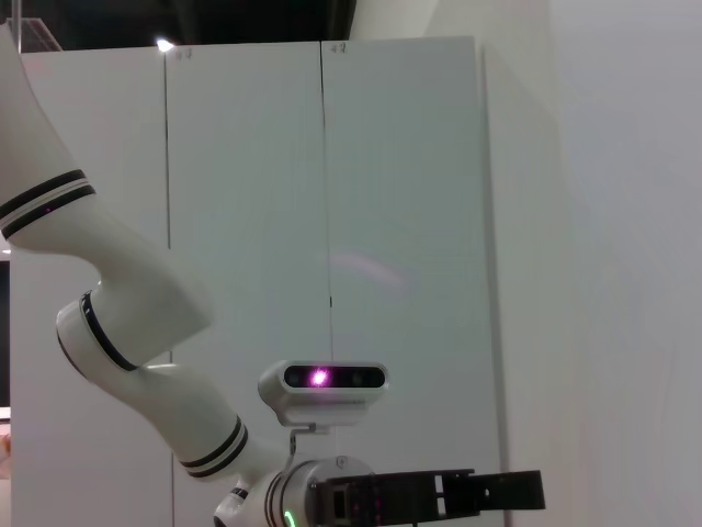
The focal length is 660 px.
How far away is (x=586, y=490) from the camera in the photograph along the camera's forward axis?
106.3cm

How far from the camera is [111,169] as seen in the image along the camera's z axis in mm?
1411

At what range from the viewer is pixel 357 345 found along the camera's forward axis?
142.2cm

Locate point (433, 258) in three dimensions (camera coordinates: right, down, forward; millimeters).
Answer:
(163, -16, 1431)

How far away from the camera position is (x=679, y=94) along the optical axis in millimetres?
772

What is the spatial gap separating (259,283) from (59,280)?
40.9cm

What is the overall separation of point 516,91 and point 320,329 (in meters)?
0.621

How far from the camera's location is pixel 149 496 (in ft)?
4.521

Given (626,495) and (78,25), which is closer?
(626,495)

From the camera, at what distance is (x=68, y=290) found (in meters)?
1.389

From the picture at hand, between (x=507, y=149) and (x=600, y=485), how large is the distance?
2.096 ft

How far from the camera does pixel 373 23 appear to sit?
2.695 meters

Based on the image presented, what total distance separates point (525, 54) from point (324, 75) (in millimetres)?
445

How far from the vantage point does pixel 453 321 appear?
1.428 meters

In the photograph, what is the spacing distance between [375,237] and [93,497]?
79.2 centimetres

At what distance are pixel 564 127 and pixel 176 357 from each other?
2.922 feet

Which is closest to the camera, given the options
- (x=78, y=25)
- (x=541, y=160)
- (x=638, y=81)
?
(x=638, y=81)

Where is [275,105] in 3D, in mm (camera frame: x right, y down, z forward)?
(-177, -344, 1431)

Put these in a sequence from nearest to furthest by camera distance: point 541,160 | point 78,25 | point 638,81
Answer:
point 638,81 → point 541,160 → point 78,25

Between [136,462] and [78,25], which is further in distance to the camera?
[78,25]

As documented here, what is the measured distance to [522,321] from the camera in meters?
1.284

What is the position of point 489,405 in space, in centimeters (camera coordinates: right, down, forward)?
(28.1, 29.9, 142.3)

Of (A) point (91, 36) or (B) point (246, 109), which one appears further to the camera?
(A) point (91, 36)
